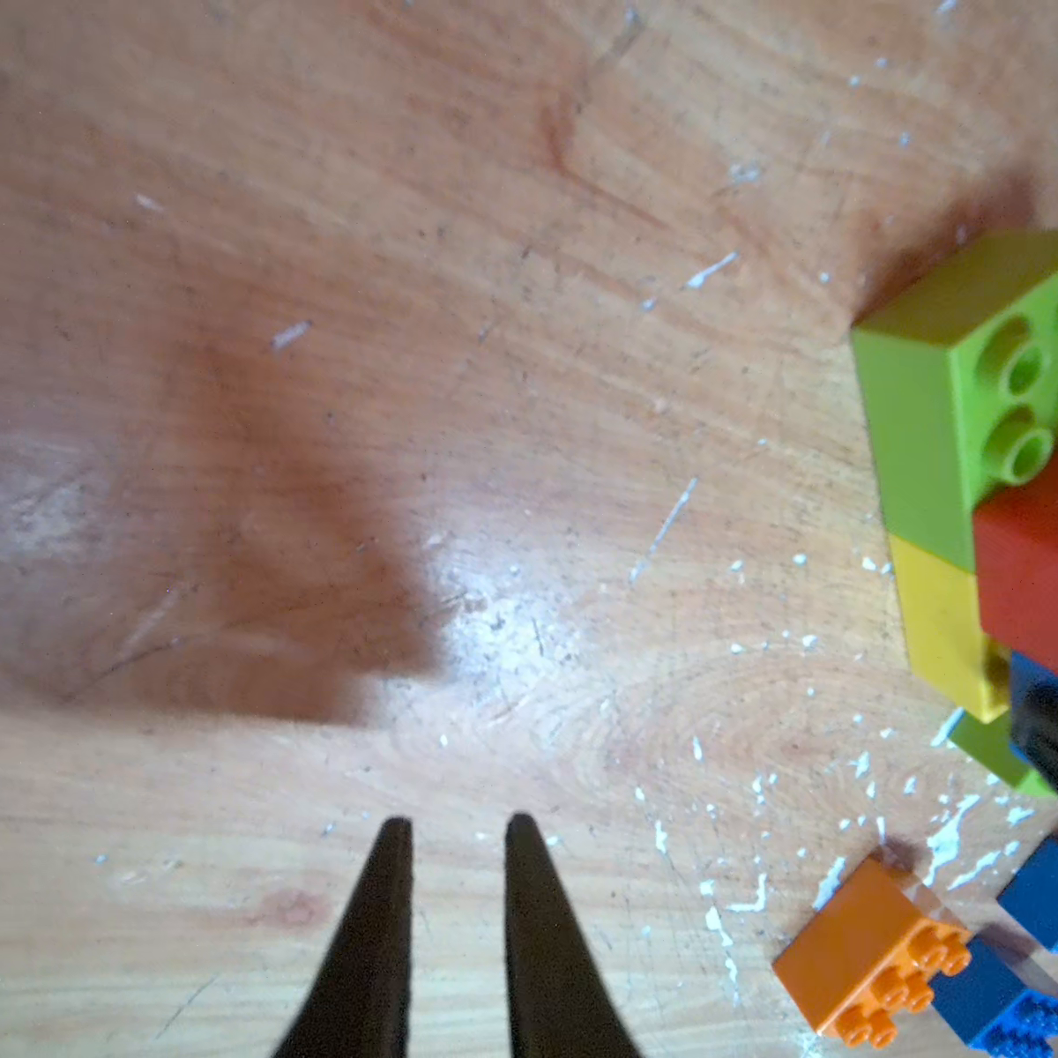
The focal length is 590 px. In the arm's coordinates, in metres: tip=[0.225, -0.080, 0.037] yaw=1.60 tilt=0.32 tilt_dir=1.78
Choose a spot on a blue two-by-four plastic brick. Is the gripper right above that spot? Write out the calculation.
Blue two-by-four plastic brick: at (1003, 1004)
Where the gripper would land: (418, 739)
Error right in the picture ≈ 0.213 m
Error up in the picture ≈ -0.162 m
Picture right, in the arm's axes = (cos(yaw), sin(yaw)) = (cos(1.60), sin(1.60)) = (-0.029, 1.000)
Picture up, in the arm's axes = (-sin(yaw), cos(yaw)) = (-1.000, -0.029)
Move = error right × picture right + error up × picture up = 0.213 × (-0.029, 1.000) + (-0.162) × (-1.000, -0.029) = (0.156, 0.218) m
Goal = tip + move = (0.225, -0.080) + (0.156, 0.218) = (0.381, 0.138) m
Distance to move = √(0.156² + 0.218²) = 0.268 m
Lined up (within 0.02 m)? 0.268 ≥ 0.02, so no
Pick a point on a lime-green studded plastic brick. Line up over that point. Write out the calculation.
Lime-green studded plastic brick: at (986, 365)
Where the gripper would land: (418, 739)
Error right in the picture ≈ 0.091 m
Error up in the picture ≈ 0.066 m
Picture right, in the arm's axes = (cos(yaw), sin(yaw)) = (cos(1.60), sin(1.60)) = (-0.029, 1.000)
Picture up, in the arm's axes = (-sin(yaw), cos(yaw)) = (-1.000, -0.029)
Move = error right × picture right + error up × picture up = 0.091 × (-0.029, 1.000) + 0.066 × (-1.000, -0.029) = (-0.069, 0.089) m
Goal = tip + move = (0.225, -0.080) + (-0.069, 0.089) = (0.156, 0.009) m
Distance to move = √((-0.069)² + 0.089²) = 0.113 m
Lined up before the move (within 0.02 m)? 0.113 ≥ 0.02, so no
